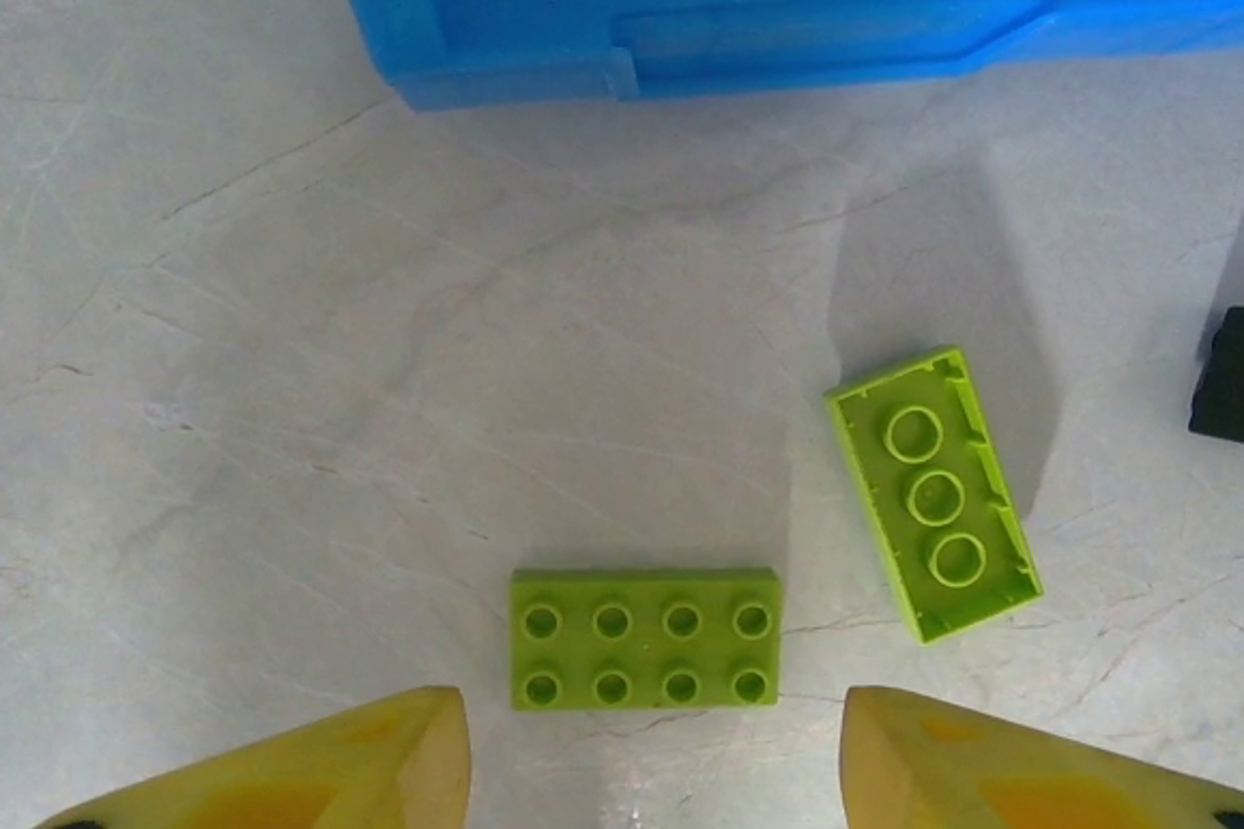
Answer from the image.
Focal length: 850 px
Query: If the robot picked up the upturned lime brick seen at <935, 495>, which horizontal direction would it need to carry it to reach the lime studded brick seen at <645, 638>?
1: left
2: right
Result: 1
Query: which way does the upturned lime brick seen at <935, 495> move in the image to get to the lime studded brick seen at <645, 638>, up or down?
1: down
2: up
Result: 1
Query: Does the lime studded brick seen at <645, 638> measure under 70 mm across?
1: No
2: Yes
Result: 2
